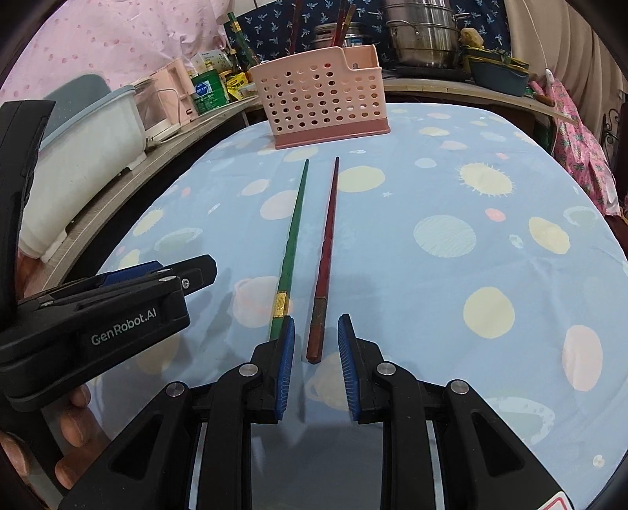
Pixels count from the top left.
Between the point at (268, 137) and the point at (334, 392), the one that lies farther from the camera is the point at (268, 137).
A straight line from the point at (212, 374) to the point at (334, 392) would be 76 mm long.
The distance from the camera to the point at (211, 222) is 249 mm.
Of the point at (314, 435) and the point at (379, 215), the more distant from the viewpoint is the point at (379, 215).
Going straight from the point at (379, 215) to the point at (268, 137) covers 336 mm.
